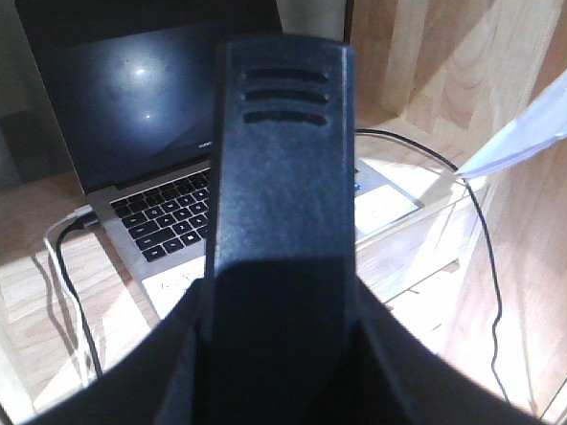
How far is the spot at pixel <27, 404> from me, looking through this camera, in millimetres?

Looks like 355 millimetres.

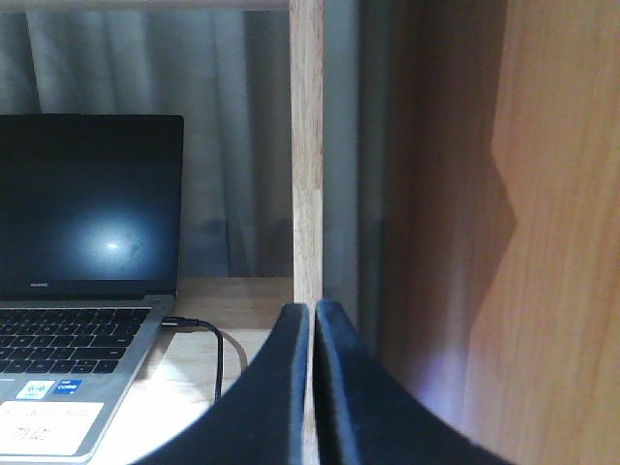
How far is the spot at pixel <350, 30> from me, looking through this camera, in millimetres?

Looks like 631 millimetres.

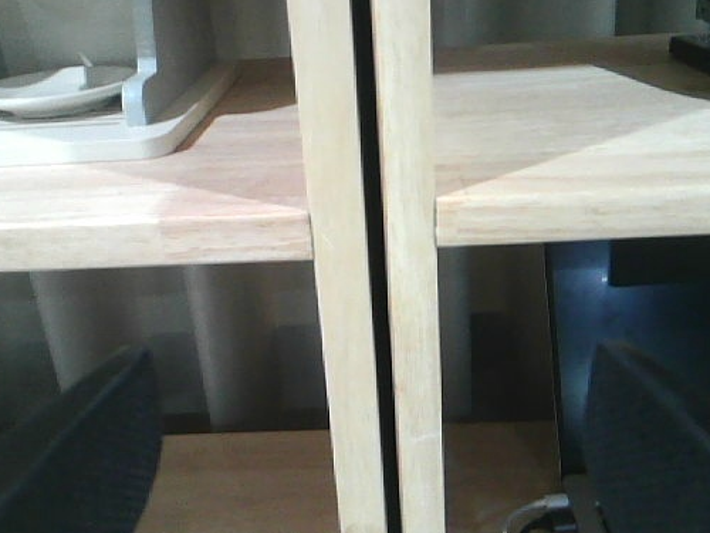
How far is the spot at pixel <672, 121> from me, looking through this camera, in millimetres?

Looks like 311 millimetres.

